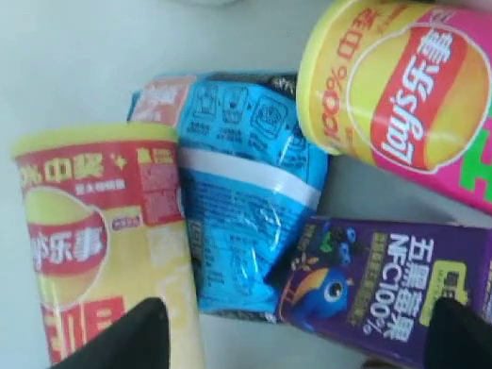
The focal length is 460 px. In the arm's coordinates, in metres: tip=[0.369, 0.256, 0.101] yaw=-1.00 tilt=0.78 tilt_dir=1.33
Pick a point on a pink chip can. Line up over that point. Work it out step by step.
Pink chip can: pixel (490, 124)
Going straight down, the gripper lands at: (375, 321)
Offset right in the picture ≈ 0.043 m
Offset up in the picture ≈ 0.059 m
Picture right, in the arm's axes = (cos(yaw), sin(yaw)) = (cos(-1.00), sin(-1.00)) = (0.540, -0.841)
Picture up, in the arm's axes = (-sin(yaw), cos(yaw)) = (0.841, 0.540)
Move = offset right · picture right + offset up · picture up = 0.043 · (0.540, -0.841) + 0.059 · (0.841, 0.540) = (0.073, -0.004) m
Target = tip + move = (0.369, 0.256) + (0.073, -0.004) = (0.442, 0.252) m
Distance to move = √(0.073² + (-0.004)²) = 0.073 m
Lined up before the move (within 0.02 m)? 0.073 ≥ 0.02, so no
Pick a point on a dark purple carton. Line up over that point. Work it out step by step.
Dark purple carton: pixel (405, 284)
Going straight down, the gripper lands at: (375, 321)
Offset right in the picture ≈ 0.010 m
Offset up in the picture ≈ 0.012 m
Picture right, in the arm's axes = (cos(yaw), sin(yaw)) = (cos(-1.00), sin(-1.00)) = (0.540, -0.841)
Picture up, in the arm's axes = (-sin(yaw), cos(yaw)) = (0.841, 0.540)
Move = offset right · picture right + offset up · picture up = 0.010 · (0.540, -0.841) + 0.012 · (0.841, 0.540) = (0.015, -0.002) m
Target = tip + move = (0.369, 0.256) + (0.015, -0.002) = (0.384, 0.254) m
Distance to move = √(0.015² + (-0.002)²) = 0.015 m
Lined up before the move (within 0.02 m)? 0.015 < 0.02, so yes
